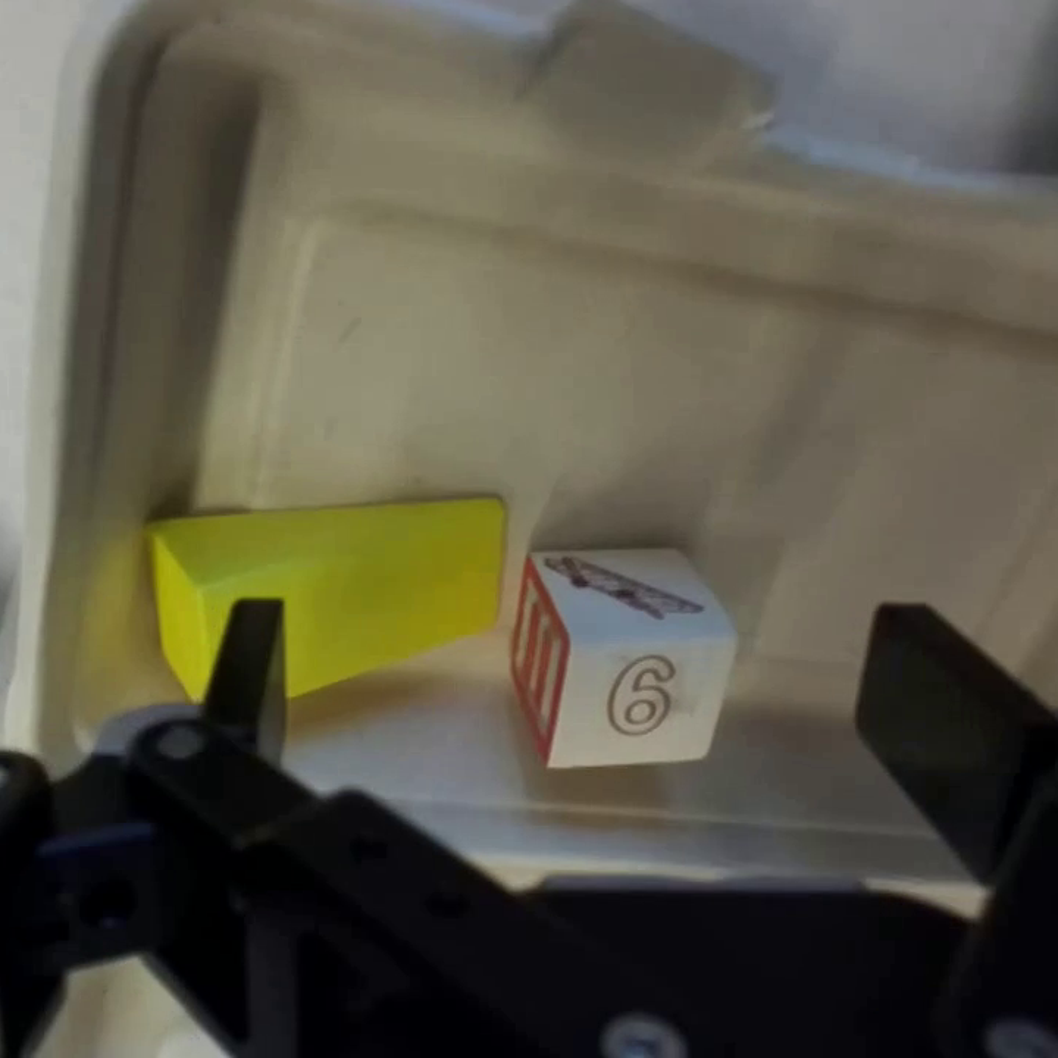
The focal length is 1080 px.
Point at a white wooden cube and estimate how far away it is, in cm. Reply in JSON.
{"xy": [634, 663], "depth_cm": 18.3}
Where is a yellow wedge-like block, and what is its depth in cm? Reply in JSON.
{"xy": [376, 579], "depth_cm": 19.1}
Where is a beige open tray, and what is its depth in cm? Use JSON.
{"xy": [597, 369], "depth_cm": 19.3}
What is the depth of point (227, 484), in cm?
19.3
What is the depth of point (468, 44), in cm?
14.0
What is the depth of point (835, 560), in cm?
22.1
